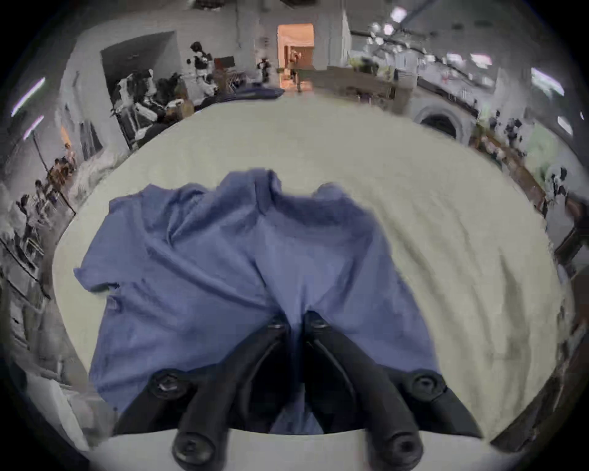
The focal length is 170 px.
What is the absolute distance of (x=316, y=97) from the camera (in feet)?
2.166

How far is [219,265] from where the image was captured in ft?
0.424

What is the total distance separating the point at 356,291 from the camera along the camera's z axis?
12.2cm

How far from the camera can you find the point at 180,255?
0.129 m

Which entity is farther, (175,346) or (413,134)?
(413,134)

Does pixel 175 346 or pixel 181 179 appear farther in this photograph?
pixel 181 179

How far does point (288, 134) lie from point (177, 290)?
0.325 meters

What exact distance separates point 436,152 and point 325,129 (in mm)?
357

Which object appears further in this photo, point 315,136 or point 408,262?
point 315,136

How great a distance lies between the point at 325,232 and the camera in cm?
15.0

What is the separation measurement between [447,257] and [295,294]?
185 millimetres

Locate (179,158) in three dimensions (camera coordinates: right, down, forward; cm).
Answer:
(-21.7, -14.5, 26.2)

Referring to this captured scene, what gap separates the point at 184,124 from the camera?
0.408 metres

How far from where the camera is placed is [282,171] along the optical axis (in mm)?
229

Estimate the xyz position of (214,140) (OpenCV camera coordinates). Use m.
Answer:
(-0.165, -0.196, 0.300)

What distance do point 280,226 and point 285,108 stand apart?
0.499 metres

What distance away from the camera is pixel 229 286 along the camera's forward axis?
12.0 centimetres

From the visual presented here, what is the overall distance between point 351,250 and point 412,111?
1.359m

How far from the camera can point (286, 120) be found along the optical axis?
1.225ft

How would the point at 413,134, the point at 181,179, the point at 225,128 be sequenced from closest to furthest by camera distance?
the point at 181,179 < the point at 225,128 < the point at 413,134

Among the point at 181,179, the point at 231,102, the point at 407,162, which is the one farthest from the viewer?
the point at 231,102

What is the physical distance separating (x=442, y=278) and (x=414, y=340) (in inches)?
3.25

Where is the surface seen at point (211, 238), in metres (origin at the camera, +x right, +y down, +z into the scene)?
(-0.071, 0.002, 0.139)
